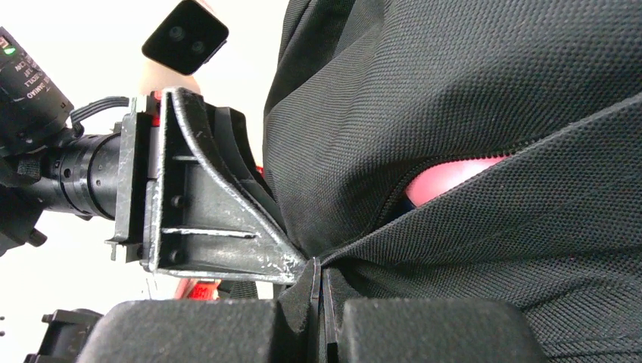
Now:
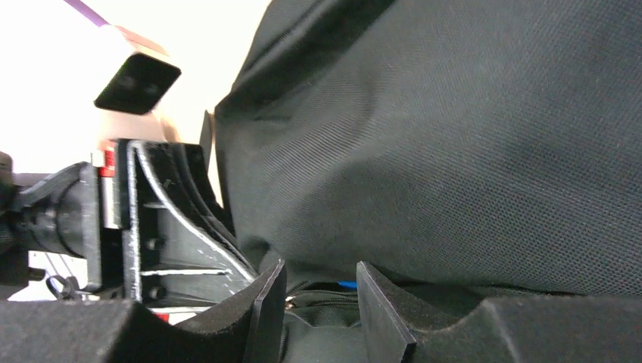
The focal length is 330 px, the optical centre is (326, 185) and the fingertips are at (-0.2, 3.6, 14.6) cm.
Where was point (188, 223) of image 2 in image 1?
[218, 178]
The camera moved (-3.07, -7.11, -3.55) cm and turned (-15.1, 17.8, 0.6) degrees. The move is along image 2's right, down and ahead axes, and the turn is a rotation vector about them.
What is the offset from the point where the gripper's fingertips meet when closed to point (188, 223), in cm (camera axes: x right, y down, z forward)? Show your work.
In image 1: (218, 178)
Lens distortion: small
Corrected for the turn = (218, 178) rotated by (15.1, -17.8, -0.6) degrees = (77, 80)
Shift in y = 80 - 223 = -143 px
Pixels from centre = 80 - 185 = -105 px
Depth = (focal length * move down - pixels from centre * move ahead) / shift = (330 * (-7.11) - (-105) * (-3.55)) / (-143) = (-2346.3 - 372.75) / (-143) = -2719.05 / (-143) = 19.0 cm
Right of the camera = (x - centre x) * depth / focal length = (188 - 326) * 19.0 / 330 = -7.9 cm
Down from the camera = (y - centre y) * depth / focal length = (223 - 185) * 19.0 / 330 = 2.2 cm
Offset = (right, down, depth) - fingertips = (-7.9, 2.2, 19.0) - (-0.2, 3.6, 14.6) = (-7.7, -1.4, 4.4) cm
Would the fingertips close on that exact spot? no
